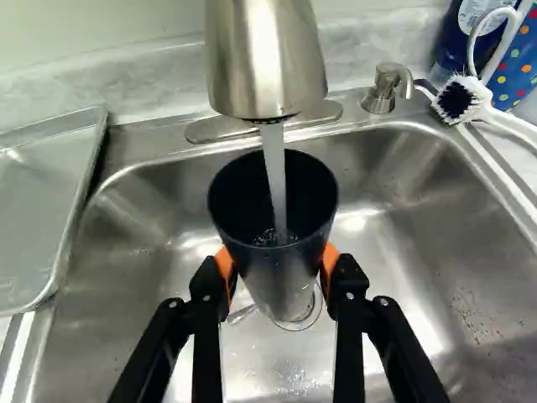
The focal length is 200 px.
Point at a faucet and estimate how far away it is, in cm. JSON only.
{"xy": [265, 65], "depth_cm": 7.4}
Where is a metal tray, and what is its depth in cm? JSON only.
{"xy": [47, 155], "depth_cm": 35.1}
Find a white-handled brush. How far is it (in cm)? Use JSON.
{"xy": [463, 101], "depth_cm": 27.4}
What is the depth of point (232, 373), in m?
0.343
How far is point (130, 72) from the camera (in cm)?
31.0
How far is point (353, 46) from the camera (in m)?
0.333
